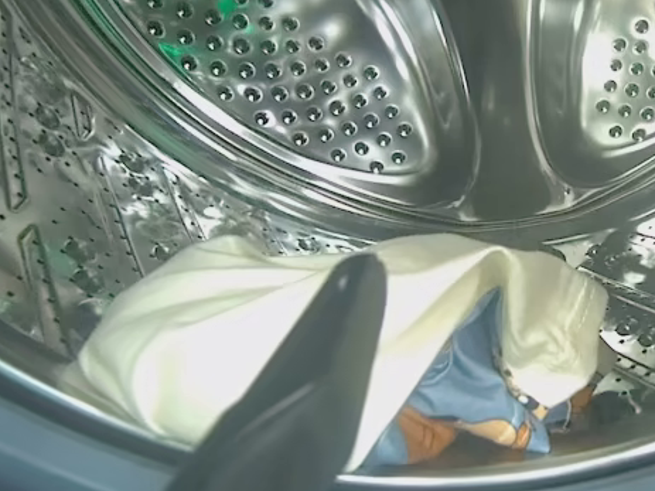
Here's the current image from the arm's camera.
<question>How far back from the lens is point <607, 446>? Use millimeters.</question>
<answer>214 mm</answer>
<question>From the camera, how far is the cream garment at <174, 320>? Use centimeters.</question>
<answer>20.8 cm</answer>
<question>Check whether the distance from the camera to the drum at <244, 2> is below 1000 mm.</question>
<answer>yes</answer>
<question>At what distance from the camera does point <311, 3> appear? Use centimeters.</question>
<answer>42.7 cm</answer>
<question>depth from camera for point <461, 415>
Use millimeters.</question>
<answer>233 mm</answer>
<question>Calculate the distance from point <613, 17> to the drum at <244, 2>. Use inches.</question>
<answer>8.9 in</answer>
